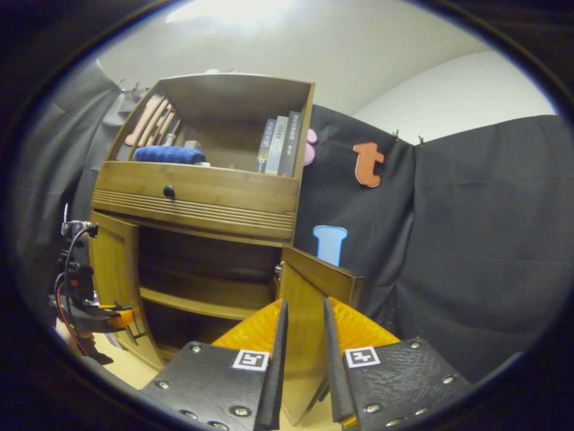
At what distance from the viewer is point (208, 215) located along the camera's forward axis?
0.368m

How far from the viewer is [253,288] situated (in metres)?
0.594

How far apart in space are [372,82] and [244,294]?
8.128 ft

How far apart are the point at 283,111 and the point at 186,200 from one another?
577 mm

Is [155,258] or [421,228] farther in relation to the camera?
[421,228]

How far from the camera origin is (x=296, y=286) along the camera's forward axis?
25.4 centimetres

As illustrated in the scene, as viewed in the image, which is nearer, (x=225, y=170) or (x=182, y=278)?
(x=225, y=170)

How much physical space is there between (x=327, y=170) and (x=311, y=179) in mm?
98

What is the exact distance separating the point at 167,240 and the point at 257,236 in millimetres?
495

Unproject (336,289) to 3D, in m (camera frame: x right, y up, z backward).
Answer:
(0.039, -0.067, -0.139)

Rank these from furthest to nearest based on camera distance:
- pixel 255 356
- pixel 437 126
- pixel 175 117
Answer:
1. pixel 437 126
2. pixel 175 117
3. pixel 255 356

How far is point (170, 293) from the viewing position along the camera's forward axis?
41.7 cm

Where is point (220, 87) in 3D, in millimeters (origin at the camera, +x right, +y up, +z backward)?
(-258, 535, -527)

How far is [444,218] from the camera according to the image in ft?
2.166

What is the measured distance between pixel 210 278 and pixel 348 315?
632 millimetres

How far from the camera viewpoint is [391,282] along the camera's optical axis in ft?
2.814

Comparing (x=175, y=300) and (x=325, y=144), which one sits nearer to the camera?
(x=175, y=300)

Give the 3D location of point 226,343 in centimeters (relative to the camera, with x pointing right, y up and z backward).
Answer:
(-3.4, -7.6, -7.7)

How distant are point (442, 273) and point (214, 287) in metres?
0.893

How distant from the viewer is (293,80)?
487 mm

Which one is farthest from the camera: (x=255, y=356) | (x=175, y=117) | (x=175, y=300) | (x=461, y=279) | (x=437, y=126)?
(x=437, y=126)

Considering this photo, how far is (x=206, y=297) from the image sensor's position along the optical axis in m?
0.444

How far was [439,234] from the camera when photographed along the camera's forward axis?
26.32 inches
